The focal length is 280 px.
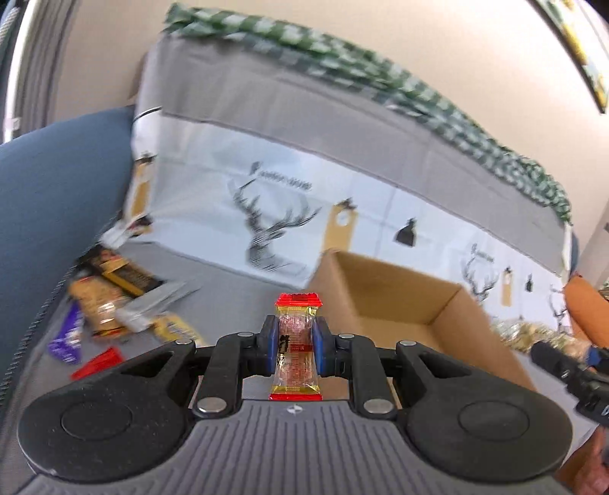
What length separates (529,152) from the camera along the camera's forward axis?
2.606 feet

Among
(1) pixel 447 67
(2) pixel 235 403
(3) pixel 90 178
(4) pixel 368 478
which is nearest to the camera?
(4) pixel 368 478

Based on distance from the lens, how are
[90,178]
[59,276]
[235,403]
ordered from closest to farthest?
1. [235,403]
2. [59,276]
3. [90,178]

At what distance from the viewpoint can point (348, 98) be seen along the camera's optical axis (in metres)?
0.533

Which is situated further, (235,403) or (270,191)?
(270,191)

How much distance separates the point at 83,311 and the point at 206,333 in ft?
0.519

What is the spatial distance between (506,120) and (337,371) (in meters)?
1.108

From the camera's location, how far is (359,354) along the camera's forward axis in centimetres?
8.8

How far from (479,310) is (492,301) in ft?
1.358

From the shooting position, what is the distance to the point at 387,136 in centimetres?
57.7

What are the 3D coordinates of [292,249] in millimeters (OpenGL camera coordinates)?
(-9, 10, -572)

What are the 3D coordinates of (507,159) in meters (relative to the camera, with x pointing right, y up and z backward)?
(0.663, 0.299, -0.670)

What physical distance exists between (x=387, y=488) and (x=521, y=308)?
1039mm

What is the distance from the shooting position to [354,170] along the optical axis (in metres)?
0.588

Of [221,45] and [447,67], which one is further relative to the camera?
[447,67]

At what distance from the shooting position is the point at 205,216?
523mm

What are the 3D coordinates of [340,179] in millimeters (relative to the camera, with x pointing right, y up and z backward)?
(92, 161, -587)

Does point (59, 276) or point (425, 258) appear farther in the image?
point (425, 258)

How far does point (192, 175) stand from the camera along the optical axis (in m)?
0.520

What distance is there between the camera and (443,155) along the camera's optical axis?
2.031 ft

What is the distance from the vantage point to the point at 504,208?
707 millimetres

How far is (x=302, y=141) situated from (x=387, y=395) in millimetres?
558

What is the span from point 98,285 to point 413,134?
0.679m
